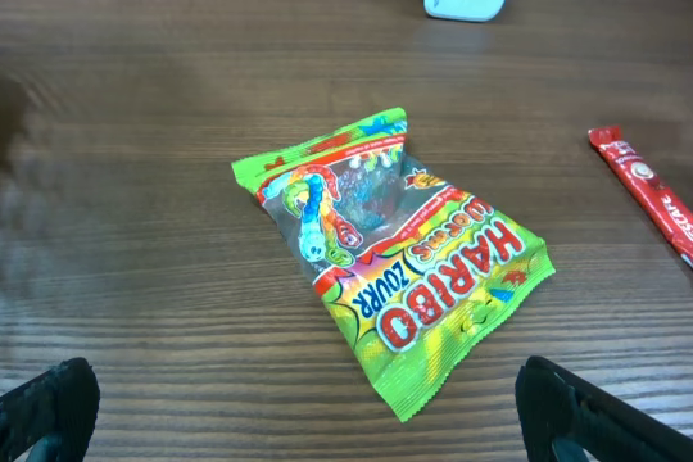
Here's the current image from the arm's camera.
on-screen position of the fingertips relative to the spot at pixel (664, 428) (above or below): Above.
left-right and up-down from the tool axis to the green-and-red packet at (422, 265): Right by 6.5 centimeters, down by 5.1 centimeters.
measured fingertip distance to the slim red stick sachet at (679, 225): 35.1 centimeters.
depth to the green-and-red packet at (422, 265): 24.1 centimeters.
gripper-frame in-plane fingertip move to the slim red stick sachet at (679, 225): Right by 27.6 centimeters, down by 5.9 centimeters.
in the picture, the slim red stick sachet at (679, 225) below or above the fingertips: Above.
